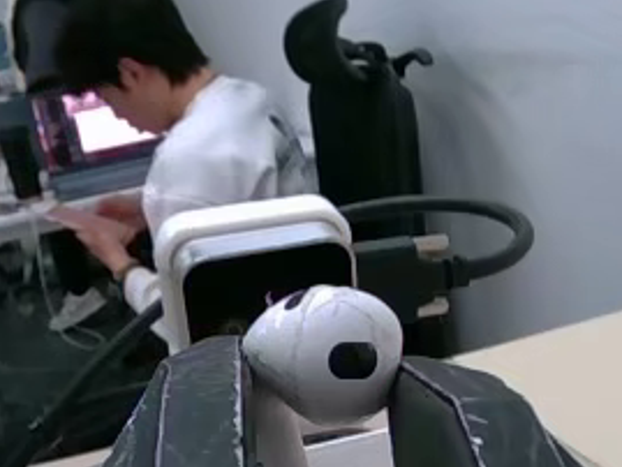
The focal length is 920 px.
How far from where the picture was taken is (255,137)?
1345mm

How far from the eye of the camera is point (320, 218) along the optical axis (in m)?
0.21

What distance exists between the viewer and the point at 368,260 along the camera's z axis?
0.735 feet

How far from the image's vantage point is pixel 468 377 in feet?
0.29

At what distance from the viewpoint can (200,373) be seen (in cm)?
8.2

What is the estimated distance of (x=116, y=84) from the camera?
1.37 m

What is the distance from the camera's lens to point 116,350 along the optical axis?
0.27 meters

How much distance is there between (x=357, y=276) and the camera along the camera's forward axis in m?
0.22
